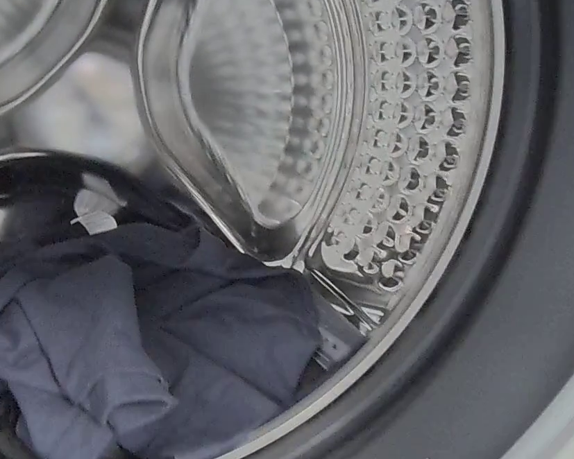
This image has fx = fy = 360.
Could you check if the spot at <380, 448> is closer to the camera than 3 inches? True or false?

false

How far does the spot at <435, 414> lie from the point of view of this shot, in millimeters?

It's roughly 131 millimeters from the lens.

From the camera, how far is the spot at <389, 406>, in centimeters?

It's about 14.7 centimeters away.

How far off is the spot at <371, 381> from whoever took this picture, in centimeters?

Somewhere near 16.0 centimeters.

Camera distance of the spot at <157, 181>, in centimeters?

The depth is 29.3 centimeters.

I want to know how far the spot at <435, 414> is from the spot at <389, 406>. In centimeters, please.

About 2.2 centimeters.

